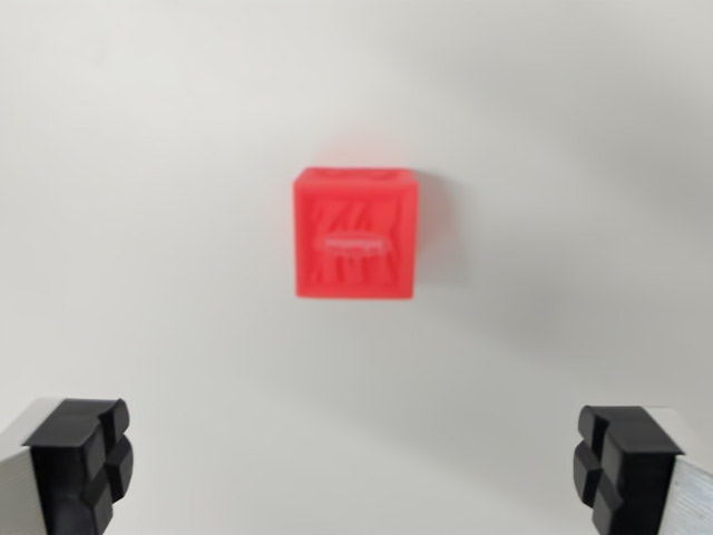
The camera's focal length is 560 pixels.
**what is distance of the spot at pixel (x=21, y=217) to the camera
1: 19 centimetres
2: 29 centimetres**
2

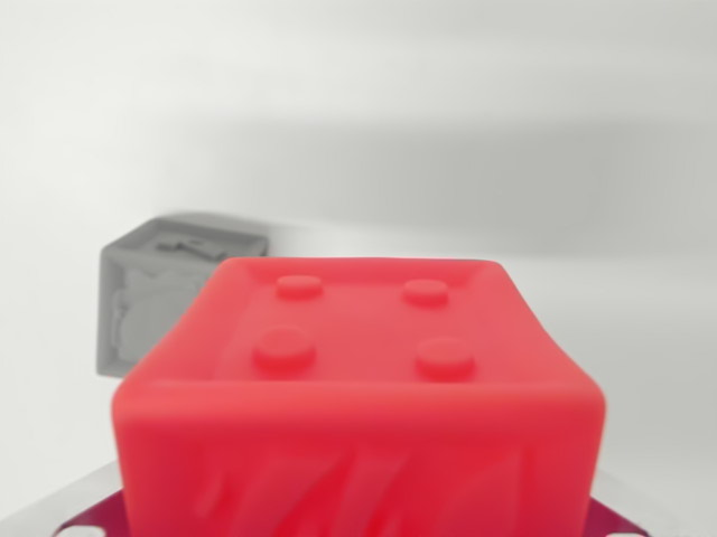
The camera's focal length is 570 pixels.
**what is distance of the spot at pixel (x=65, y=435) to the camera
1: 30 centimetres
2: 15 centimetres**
1

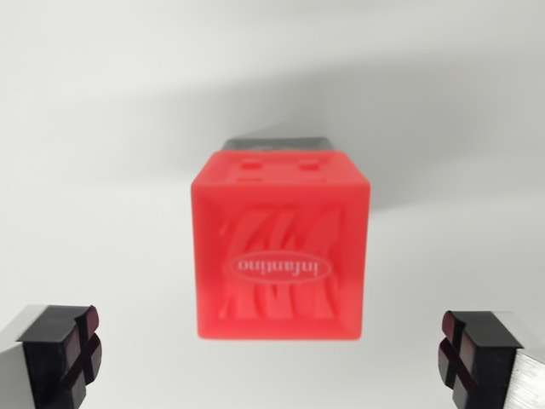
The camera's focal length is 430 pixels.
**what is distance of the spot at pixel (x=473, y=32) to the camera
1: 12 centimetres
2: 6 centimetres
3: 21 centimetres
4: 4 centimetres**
3

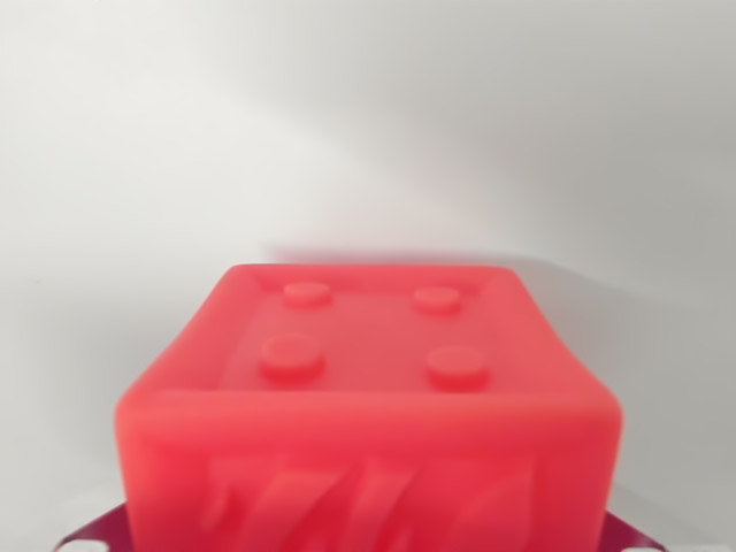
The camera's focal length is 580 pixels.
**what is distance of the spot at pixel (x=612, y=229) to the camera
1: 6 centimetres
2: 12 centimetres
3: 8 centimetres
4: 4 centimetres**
2

